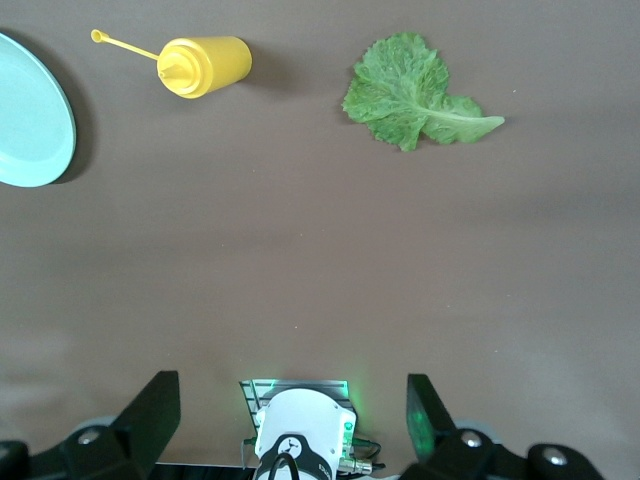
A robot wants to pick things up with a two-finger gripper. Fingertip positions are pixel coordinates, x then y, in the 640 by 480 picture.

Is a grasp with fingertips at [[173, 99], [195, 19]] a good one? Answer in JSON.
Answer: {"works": true}

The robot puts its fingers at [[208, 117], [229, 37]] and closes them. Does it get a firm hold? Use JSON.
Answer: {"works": false, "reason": "slips"}

